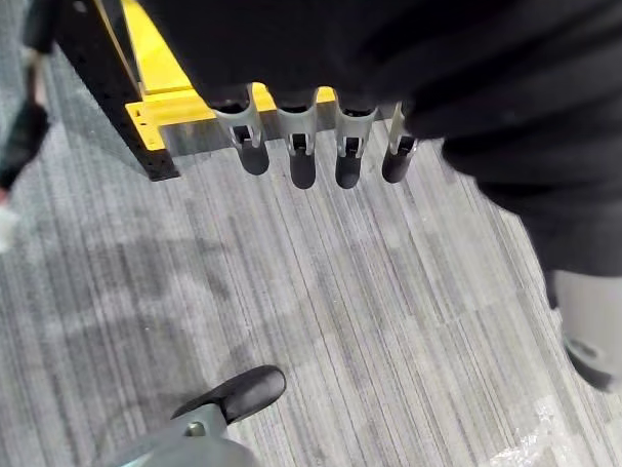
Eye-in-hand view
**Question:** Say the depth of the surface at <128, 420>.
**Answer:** 0.515 m.

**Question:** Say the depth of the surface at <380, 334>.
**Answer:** 0.619 m.

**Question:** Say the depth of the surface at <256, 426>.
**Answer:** 0.547 m.

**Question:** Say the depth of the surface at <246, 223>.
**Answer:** 0.622 m.

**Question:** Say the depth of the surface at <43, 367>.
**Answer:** 0.513 m.

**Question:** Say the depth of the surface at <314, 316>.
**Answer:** 0.604 m.

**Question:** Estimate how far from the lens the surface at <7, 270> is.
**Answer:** 0.535 m.

